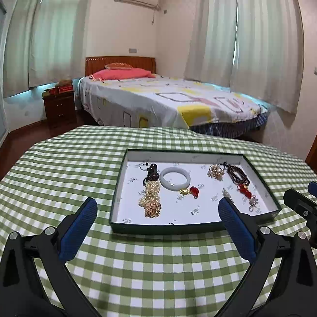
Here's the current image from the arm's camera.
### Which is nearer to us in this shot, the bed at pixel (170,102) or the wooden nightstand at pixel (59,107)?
the bed

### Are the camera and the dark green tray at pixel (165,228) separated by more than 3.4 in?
yes

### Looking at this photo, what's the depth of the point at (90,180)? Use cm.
roughly 31.2 cm

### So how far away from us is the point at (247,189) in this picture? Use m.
roughly 0.301 m

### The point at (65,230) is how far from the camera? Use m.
roughly 0.066 m

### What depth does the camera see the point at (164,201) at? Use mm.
roughly 281 mm

